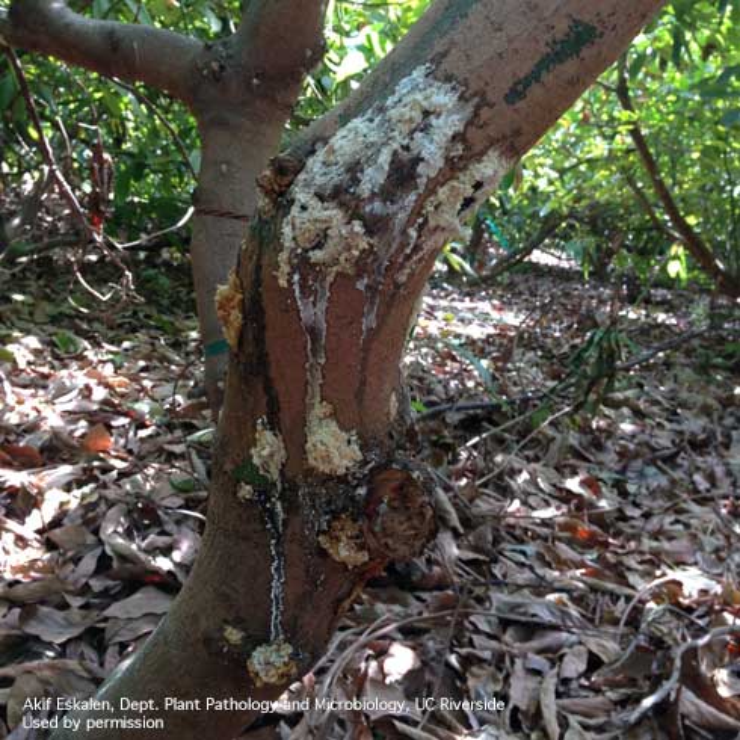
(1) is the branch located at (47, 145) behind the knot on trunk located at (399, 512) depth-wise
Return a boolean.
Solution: True
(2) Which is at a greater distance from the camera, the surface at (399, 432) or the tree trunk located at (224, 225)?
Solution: The tree trunk located at (224, 225)
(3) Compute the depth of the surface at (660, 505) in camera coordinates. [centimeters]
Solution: 230.7 centimeters
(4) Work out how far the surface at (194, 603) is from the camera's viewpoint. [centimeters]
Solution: 109.5 centimeters
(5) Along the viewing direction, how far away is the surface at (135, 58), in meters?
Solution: 1.693 meters
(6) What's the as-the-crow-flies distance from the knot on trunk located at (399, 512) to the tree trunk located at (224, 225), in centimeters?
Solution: 81.6 centimeters
